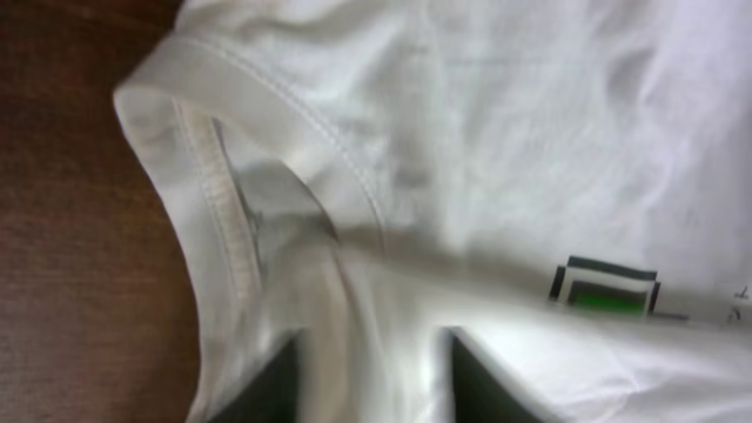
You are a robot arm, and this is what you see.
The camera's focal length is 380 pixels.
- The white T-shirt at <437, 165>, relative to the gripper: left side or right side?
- The white T-shirt at <437, 165>? right.
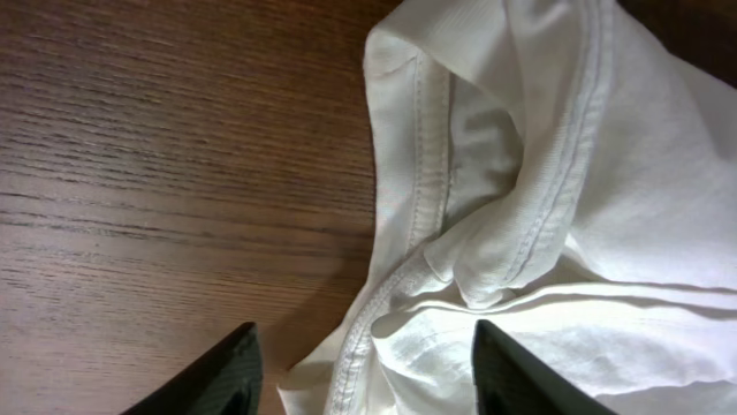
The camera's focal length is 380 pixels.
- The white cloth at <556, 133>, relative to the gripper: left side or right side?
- The white cloth at <556, 133>? right.
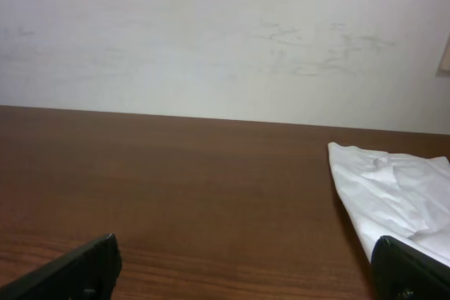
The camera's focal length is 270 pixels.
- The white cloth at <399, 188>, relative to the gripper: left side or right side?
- The white cloth at <399, 188>? right.
